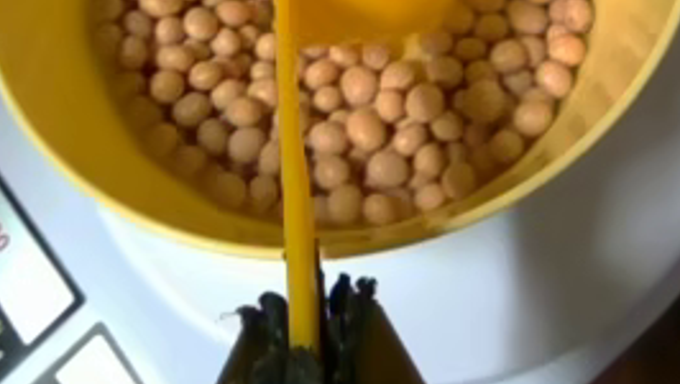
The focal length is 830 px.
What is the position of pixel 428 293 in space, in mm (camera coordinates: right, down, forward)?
(16, 18, 159)

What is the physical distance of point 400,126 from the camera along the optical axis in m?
0.154

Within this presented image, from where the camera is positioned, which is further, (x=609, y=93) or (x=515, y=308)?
(x=515, y=308)

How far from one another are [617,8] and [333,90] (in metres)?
0.053

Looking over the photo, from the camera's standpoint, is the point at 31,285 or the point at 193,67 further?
the point at 31,285

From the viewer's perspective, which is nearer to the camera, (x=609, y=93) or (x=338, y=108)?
(x=609, y=93)

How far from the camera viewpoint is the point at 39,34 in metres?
0.143

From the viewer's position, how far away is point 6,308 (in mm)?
186

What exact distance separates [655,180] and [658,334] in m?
0.046

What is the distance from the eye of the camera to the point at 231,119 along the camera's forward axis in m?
0.151

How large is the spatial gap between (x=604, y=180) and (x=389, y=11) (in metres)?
0.056

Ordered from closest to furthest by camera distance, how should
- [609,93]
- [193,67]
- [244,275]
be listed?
[609,93] → [193,67] → [244,275]

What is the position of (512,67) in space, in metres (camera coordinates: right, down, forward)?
(0.031, -0.023, 0.151)

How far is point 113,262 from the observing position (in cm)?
18.3

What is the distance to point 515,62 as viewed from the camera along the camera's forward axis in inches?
5.94

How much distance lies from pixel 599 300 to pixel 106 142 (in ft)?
0.305

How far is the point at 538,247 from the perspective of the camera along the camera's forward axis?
15.8cm

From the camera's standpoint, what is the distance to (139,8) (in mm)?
157

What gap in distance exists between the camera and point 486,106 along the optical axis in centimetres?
15.1

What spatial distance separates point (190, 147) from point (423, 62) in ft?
0.151

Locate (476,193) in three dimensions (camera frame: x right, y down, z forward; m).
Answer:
(0.023, 0.000, 0.144)

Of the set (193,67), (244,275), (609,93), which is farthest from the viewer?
(244,275)
